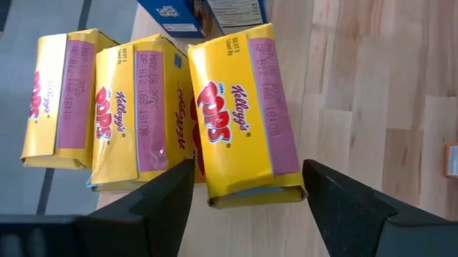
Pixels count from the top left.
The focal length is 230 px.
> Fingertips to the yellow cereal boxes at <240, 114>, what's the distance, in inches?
1.1
